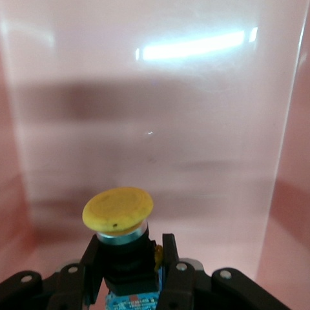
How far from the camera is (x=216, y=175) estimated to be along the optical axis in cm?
21.5

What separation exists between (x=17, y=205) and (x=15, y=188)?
16mm

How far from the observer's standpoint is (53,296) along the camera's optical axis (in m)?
0.090

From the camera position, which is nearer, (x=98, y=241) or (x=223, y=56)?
(x=98, y=241)

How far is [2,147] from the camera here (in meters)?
0.194

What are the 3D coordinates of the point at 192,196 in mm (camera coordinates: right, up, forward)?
(33, -37, 223)

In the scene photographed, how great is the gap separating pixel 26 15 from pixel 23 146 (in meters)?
0.102

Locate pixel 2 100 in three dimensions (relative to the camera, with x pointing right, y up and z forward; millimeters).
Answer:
(-119, 43, 191)

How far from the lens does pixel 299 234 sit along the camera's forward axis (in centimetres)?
17.7

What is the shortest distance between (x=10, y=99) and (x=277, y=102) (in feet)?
0.690

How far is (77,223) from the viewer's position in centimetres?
23.8

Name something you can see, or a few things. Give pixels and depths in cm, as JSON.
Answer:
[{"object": "round orange cap", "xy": [117, 211], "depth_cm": 13.1}]

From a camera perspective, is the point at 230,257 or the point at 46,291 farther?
the point at 230,257

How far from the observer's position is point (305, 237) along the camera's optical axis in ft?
0.561

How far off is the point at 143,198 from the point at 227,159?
0.098m

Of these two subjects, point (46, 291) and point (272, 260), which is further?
point (272, 260)

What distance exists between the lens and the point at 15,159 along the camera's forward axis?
210mm

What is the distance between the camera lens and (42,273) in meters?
0.256
